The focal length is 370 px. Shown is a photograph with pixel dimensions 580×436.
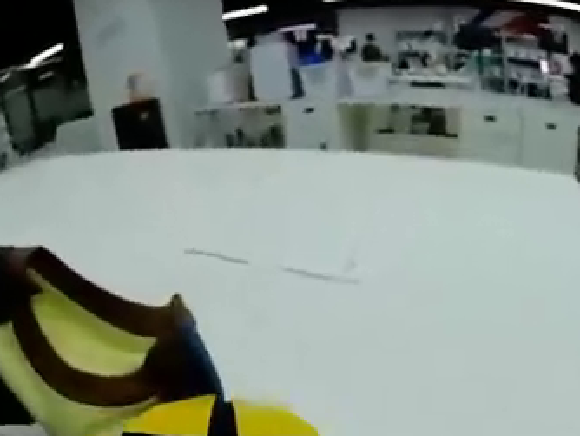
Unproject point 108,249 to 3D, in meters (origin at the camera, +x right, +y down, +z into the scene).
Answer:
(-0.309, 0.054, 0.577)

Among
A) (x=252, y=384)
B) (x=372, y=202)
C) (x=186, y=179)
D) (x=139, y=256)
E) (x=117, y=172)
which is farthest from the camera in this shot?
(x=117, y=172)

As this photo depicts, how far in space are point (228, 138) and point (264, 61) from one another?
87.4 cm

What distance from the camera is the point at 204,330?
0.38 meters

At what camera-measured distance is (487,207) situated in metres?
0.63

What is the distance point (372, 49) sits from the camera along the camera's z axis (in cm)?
578.7

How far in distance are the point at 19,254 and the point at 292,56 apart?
2.50 meters

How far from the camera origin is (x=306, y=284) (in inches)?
18.00

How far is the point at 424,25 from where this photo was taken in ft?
17.11

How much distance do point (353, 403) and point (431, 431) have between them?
7.4 centimetres

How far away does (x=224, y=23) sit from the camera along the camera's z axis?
3.21 m

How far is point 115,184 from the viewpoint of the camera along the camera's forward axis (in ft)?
3.10

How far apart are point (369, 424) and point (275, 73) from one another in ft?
7.92

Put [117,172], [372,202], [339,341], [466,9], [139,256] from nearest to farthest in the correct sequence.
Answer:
1. [339,341]
2. [139,256]
3. [372,202]
4. [117,172]
5. [466,9]

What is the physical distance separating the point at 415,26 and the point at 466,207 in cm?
590.2

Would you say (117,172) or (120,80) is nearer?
(117,172)

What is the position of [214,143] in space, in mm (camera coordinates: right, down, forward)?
(-626, -636, 3036)

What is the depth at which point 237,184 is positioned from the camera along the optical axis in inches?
33.27

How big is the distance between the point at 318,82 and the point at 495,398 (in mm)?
2320

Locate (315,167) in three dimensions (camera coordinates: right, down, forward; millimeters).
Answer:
(65, -125, 922)

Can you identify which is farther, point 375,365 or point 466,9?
point 466,9

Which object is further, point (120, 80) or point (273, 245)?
point (120, 80)

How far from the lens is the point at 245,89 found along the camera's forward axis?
2.61 metres
